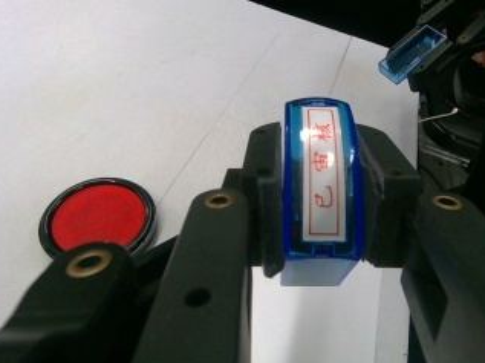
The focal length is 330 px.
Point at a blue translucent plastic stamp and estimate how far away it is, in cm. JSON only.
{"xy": [322, 176], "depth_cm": 9.6}
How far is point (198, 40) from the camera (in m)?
0.388
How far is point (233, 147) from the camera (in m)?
0.299
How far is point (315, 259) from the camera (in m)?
0.095
